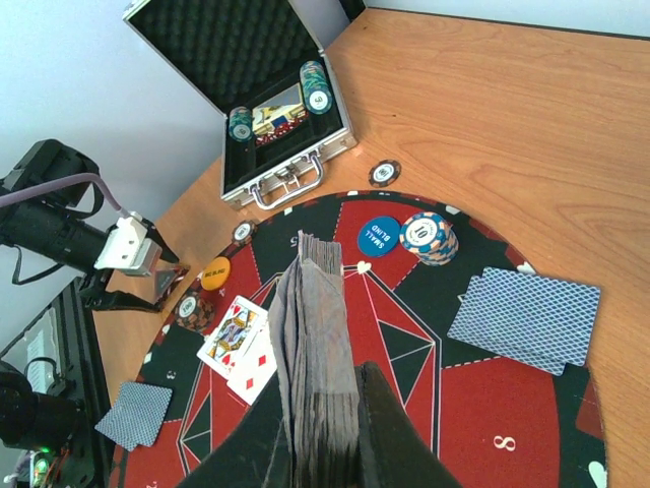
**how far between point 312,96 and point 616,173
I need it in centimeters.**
39.5 cm

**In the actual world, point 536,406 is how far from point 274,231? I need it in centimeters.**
34.7 cm

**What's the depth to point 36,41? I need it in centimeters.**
54.4 cm

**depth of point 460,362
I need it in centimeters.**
31.9 cm

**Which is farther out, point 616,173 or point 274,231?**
point 274,231

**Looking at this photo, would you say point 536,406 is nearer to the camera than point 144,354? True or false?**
true

